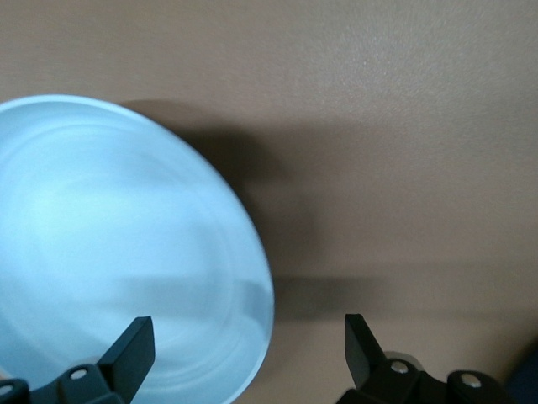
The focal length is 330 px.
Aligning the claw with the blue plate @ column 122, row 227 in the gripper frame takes 7.5 cm left and 4.3 cm up.
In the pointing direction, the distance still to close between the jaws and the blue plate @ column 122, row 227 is 2.9 cm.
